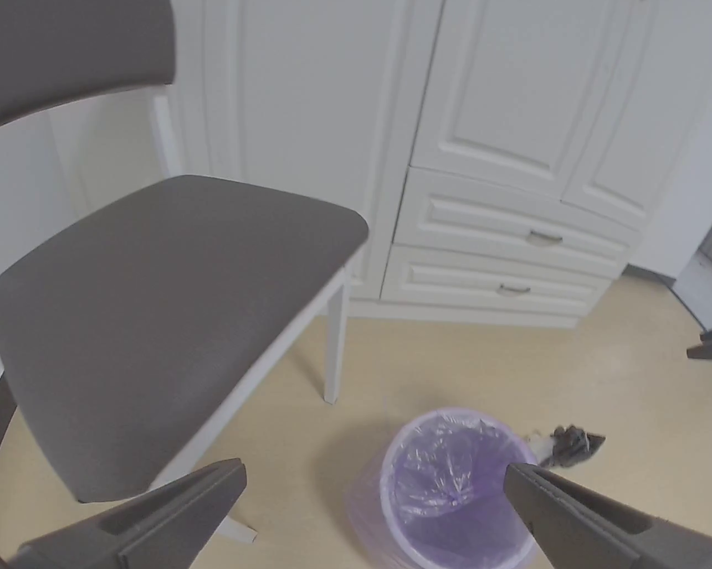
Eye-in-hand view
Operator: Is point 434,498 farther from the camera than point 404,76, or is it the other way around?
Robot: point 404,76
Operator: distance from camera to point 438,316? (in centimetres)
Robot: approx. 86 cm
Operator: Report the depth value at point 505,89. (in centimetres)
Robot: approx. 47 cm
